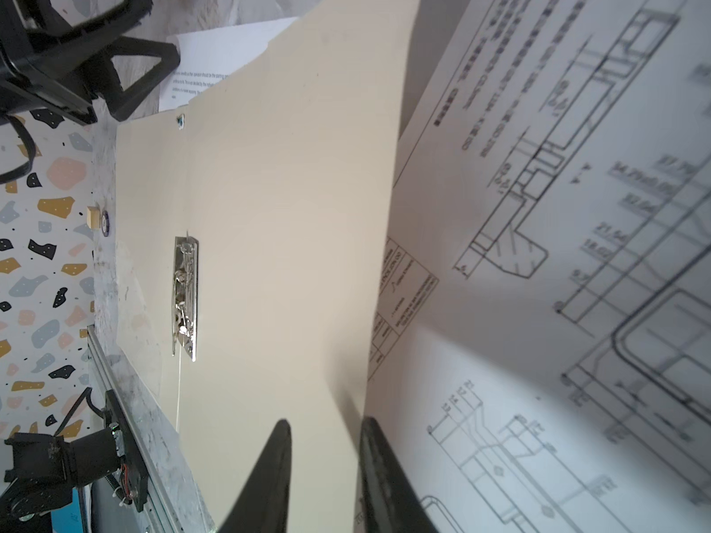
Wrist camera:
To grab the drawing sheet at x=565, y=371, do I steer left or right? right
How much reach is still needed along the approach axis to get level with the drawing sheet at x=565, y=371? 0.007 meters
